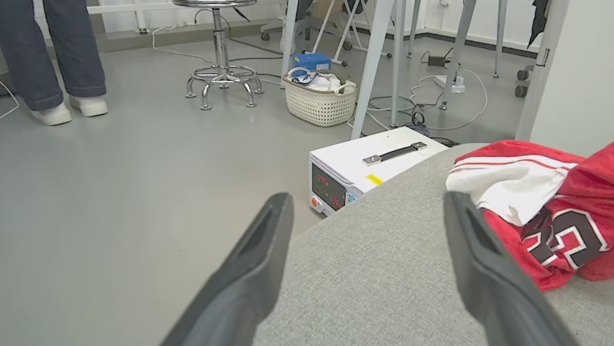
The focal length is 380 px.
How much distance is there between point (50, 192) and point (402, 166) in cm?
104.0

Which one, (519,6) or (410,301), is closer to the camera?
(410,301)

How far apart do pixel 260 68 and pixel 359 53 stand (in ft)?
2.472

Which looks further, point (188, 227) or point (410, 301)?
point (188, 227)

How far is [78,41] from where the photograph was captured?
139.3 cm

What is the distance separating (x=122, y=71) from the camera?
7.916 feet

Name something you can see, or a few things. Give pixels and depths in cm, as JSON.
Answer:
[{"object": "stool", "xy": [216, 40], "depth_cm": 164.8}, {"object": "garment", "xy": [581, 211], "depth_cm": 25.2}, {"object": "person", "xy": [68, 5], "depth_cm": 130.8}, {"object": "basket", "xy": [320, 99], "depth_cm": 145.6}]

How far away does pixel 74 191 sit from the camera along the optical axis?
1.201 metres

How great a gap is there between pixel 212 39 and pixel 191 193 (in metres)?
2.093

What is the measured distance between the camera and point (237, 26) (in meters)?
2.910

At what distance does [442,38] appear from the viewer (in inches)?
118.66

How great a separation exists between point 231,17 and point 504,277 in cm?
314.6

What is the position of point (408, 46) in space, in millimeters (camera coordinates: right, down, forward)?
(736, -921, 2697)

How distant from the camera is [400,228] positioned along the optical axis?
1.203ft

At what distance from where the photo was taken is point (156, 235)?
0.994m

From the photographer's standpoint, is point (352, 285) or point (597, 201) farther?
point (352, 285)

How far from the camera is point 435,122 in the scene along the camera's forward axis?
1604 mm

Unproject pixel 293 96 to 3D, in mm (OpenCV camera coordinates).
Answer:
(-51, -309, 1545)
